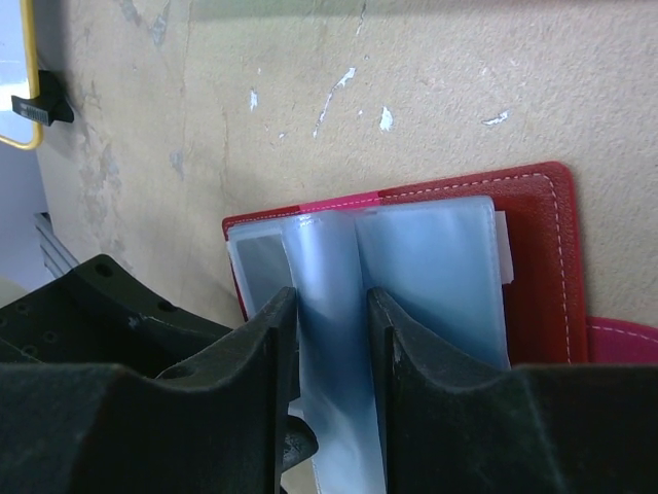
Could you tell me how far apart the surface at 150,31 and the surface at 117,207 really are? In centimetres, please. 15.7
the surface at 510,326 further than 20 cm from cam No
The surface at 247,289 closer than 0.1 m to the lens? No
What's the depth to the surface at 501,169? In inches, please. 4.4
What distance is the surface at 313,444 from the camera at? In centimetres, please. 13.1
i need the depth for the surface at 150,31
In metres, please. 0.218
